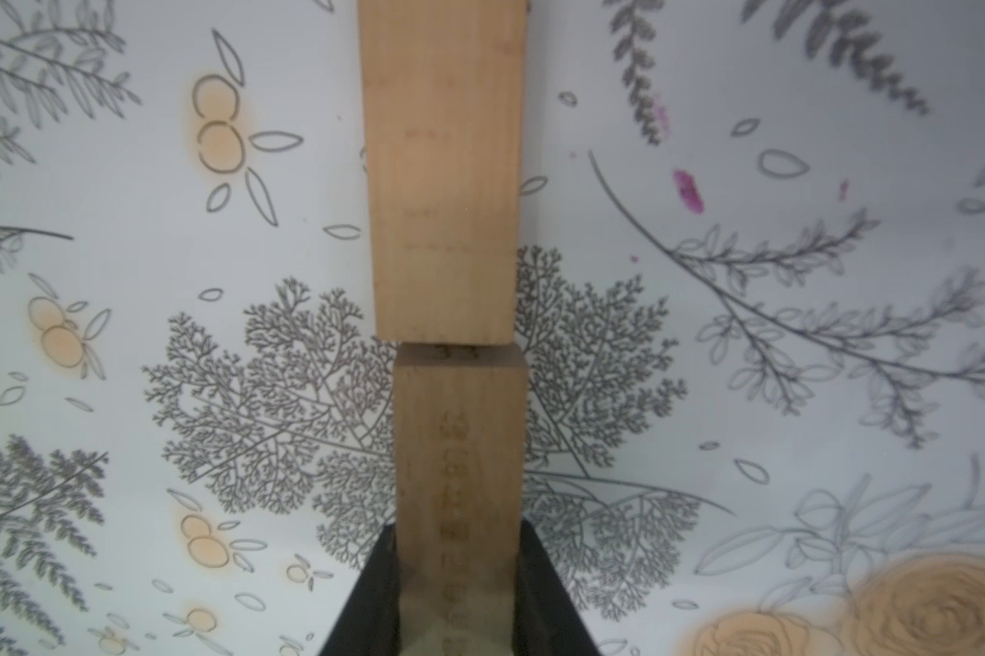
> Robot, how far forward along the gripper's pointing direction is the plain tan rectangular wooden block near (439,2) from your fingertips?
0.008 metres
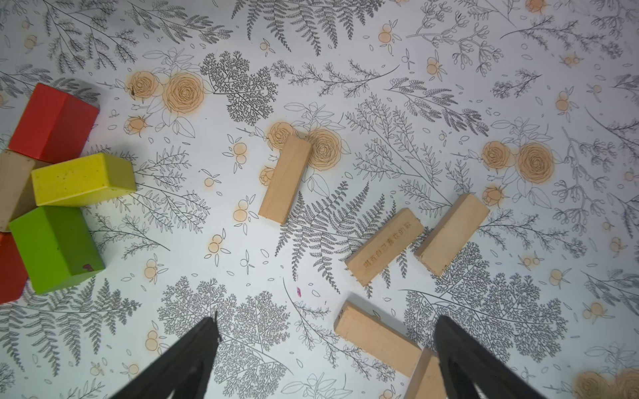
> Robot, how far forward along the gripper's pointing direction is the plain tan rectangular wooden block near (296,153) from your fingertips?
0.142 metres
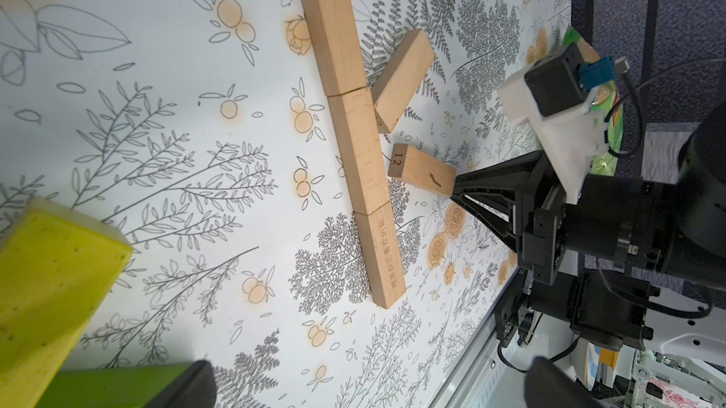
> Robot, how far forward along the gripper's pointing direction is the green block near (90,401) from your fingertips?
0.008 metres
